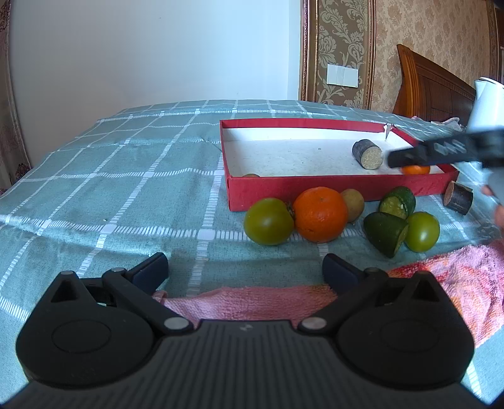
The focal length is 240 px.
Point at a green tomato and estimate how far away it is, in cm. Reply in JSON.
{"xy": [268, 226], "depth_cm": 15.6}
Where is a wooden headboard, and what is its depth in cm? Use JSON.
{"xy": [431, 85], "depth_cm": 93.0}
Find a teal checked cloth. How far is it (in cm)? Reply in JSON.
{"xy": [110, 188], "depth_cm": 23.9}
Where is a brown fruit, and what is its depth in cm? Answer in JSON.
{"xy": [353, 204], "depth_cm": 18.2}
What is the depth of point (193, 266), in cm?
15.3
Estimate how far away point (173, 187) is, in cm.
24.0
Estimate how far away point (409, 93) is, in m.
0.901
